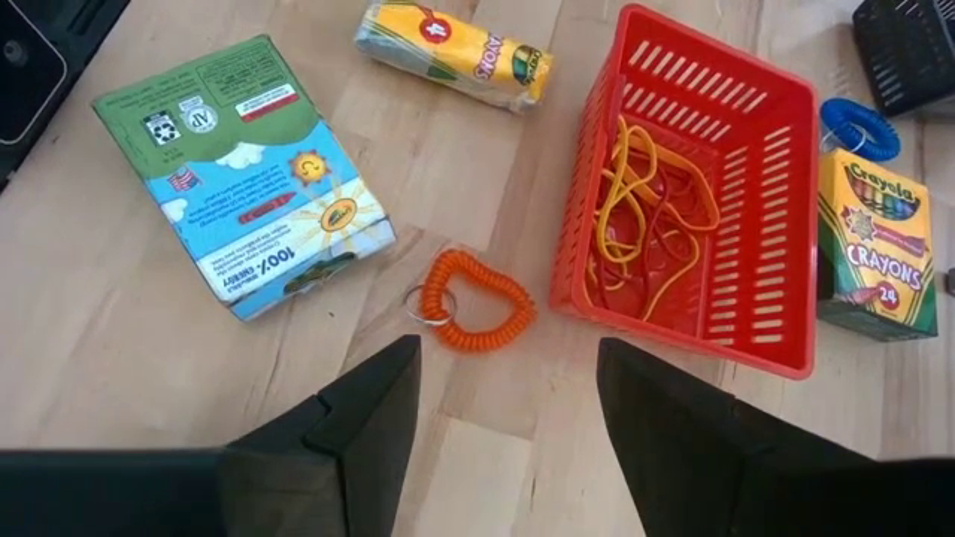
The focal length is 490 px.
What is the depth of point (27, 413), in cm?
17.8
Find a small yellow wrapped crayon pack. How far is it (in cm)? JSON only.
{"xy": [455, 52], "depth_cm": 23.3}
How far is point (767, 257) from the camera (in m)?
0.236
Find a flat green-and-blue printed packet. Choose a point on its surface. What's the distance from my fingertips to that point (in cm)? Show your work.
Where the fingertips would meet: pixel (518, 354), depth ≈ 10.9 cm
Flat green-and-blue printed packet: pixel (246, 172), depth ≈ 19.2 cm
Ahead = object depth - fingertip depth = 19.2 - 10.9 = 8.3 cm
Right of the fingertips ≈ -10.0 cm
Down from the fingertips ≈ -5.8 cm
Distance = √(ahead² + right² + down²) = √(8.3² + (-10.0)² + (-5.8)²) = 14.2 cm
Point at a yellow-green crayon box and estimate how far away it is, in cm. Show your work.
Position in the image: (884, 246)
Edges: (878, 164), (878, 339)
Apparent span = 339 - 164 = 175 px
Real span ≈ 10.4 cm
Distance from the camera = focal length × real span / apparent span = 490 × 10.4 / 175 = 29.1 cm
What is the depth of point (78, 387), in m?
0.184
